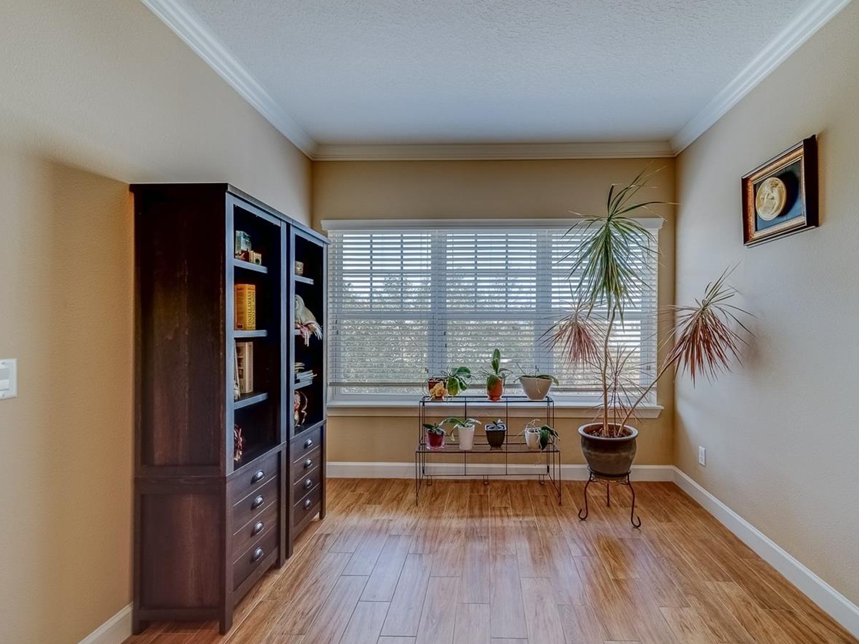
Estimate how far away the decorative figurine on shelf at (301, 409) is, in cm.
276.1
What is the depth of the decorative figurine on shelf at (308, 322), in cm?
275.6
